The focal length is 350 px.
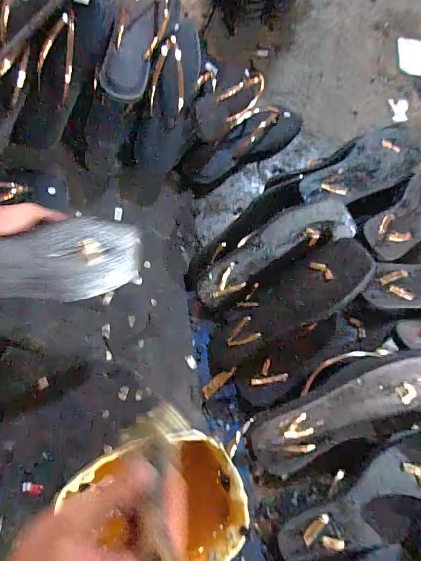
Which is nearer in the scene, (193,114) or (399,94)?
(193,114)

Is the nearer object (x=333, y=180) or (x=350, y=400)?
(x=350, y=400)

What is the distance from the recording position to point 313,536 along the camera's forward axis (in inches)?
18.11

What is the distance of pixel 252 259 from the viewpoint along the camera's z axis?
0.53 metres

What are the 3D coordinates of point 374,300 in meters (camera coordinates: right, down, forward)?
(0.207, 0.025, 0.516)

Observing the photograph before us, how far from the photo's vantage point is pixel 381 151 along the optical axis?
609mm

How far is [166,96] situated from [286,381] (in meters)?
0.48

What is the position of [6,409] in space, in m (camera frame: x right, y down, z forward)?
(-0.274, 0.171, 0.432)

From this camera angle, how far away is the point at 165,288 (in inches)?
21.52

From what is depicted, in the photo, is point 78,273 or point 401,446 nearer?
point 78,273

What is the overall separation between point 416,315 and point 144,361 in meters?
0.39

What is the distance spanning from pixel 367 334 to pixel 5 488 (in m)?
0.51

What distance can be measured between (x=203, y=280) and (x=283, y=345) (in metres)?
0.14

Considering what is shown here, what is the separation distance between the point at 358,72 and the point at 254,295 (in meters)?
0.58

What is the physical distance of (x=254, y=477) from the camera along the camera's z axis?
0.50 metres

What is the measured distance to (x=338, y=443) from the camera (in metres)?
0.49

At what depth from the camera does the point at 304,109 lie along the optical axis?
77.3cm

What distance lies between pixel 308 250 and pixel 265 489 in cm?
32.5

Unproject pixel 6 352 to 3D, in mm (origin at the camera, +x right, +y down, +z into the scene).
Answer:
(-284, 98, 445)

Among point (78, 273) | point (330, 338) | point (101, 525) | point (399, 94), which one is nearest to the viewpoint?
point (101, 525)

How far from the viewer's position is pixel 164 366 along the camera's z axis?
503 mm

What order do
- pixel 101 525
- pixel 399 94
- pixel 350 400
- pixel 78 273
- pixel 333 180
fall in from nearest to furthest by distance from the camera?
1. pixel 101 525
2. pixel 78 273
3. pixel 350 400
4. pixel 333 180
5. pixel 399 94

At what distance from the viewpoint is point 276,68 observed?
78.7 cm
